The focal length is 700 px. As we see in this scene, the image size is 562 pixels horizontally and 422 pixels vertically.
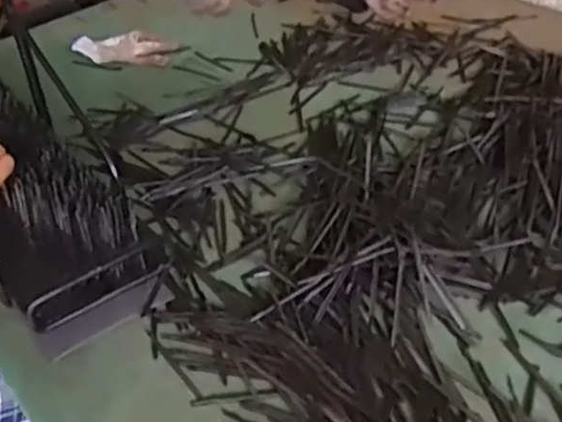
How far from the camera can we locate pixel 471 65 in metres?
1.098

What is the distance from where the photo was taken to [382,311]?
707 millimetres

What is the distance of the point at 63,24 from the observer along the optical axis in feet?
4.286

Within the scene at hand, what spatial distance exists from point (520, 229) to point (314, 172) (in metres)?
0.252

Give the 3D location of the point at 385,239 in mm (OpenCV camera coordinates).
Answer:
(107, 29, 730)

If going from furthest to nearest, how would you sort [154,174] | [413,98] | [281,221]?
[413,98]
[154,174]
[281,221]

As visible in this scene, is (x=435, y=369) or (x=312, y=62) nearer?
(x=435, y=369)

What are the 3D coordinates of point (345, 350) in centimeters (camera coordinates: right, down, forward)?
(6.1, 13.3, 67.3)

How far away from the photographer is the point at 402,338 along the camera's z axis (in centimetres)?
68.8

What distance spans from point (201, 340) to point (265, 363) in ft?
0.262

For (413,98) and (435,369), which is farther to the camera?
(413,98)

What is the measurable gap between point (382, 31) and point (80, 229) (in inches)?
27.84

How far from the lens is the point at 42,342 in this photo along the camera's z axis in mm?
674

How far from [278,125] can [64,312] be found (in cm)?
44.9

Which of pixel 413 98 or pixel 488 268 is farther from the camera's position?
pixel 413 98

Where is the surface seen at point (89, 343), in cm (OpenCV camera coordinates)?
(-19.3, 13.3, 69.4)

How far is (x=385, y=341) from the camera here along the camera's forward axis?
26.97 inches

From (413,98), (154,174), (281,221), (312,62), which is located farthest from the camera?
(312,62)

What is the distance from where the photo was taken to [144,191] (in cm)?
89.4

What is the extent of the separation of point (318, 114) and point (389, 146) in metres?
0.131

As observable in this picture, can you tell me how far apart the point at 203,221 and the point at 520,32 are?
2.100ft

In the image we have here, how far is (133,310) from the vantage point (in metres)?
0.727

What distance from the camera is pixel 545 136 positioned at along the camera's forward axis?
871 mm
